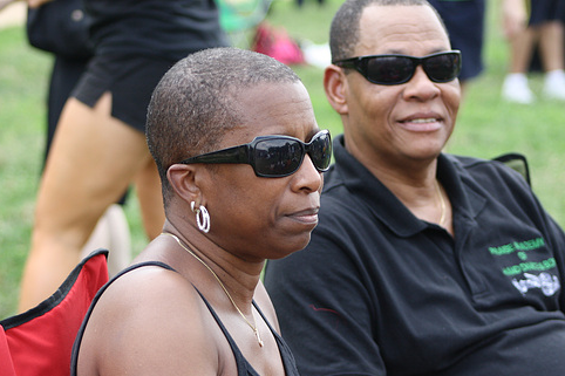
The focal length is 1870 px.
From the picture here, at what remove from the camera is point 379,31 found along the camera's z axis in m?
5.08

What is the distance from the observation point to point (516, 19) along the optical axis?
11.8m

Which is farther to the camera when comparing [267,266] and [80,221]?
[80,221]

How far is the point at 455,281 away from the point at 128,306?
72.0 inches

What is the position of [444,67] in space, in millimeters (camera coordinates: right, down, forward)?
(440, -327, 5069)

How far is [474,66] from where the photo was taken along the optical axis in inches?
397

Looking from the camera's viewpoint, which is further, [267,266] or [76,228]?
[76,228]

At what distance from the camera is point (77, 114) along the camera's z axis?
21.3 ft

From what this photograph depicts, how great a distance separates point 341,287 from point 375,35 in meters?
0.95

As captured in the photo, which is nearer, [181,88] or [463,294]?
[181,88]

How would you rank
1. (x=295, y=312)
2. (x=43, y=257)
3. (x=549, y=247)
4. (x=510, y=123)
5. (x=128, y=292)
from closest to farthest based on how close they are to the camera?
(x=128, y=292)
(x=295, y=312)
(x=549, y=247)
(x=43, y=257)
(x=510, y=123)

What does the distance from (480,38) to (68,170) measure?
4483 mm

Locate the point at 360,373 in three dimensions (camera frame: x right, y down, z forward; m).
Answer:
(0.18, 0.42, 4.25)

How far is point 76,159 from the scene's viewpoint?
641 cm

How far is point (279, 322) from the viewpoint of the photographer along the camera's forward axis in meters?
4.43

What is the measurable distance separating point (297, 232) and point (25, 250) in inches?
282

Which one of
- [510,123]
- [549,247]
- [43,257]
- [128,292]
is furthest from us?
[510,123]

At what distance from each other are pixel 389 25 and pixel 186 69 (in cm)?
176

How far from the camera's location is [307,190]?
137 inches

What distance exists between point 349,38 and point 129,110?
146 cm

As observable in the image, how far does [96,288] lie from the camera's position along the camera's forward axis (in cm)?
391

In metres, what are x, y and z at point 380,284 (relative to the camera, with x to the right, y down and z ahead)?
(0.23, 0.23, 4.48)

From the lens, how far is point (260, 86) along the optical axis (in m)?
3.33
